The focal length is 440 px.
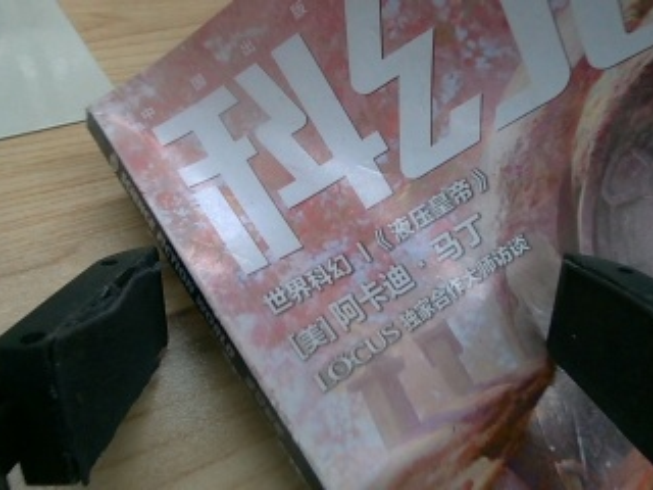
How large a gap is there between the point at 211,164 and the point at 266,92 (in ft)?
0.070

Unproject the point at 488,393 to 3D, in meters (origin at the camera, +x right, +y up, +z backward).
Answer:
(0.034, -0.031, -0.093)

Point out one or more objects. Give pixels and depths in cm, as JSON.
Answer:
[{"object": "cover", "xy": [390, 203], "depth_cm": 10.2}]

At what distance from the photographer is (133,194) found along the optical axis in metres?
0.097

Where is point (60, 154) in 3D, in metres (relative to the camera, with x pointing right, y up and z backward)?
(-0.072, 0.025, -0.117)

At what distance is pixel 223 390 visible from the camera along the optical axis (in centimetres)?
9.4

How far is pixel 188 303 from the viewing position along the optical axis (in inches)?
4.07

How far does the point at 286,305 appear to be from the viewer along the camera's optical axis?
0.293 ft

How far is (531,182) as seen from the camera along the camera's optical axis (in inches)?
4.08

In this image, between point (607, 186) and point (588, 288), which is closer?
point (588, 288)

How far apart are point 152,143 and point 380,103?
5.3 centimetres

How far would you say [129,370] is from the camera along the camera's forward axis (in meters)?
0.074

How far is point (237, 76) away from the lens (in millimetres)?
103

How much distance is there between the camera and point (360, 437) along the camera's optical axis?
0.078 m

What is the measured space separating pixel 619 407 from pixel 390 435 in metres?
0.037
